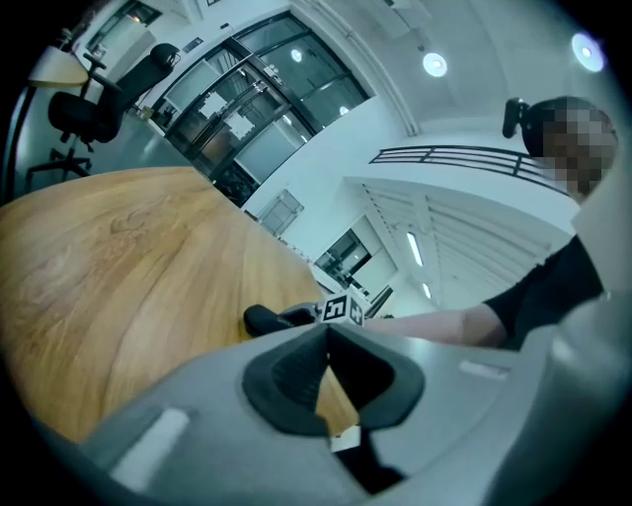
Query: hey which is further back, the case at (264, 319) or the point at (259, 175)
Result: point at (259, 175)
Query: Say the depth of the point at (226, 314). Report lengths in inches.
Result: 10.2
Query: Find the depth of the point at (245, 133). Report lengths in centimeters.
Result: 246.8
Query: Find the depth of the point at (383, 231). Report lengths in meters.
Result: 4.292
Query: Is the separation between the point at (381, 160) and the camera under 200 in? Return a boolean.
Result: True
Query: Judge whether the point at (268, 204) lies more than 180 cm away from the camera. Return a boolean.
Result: True
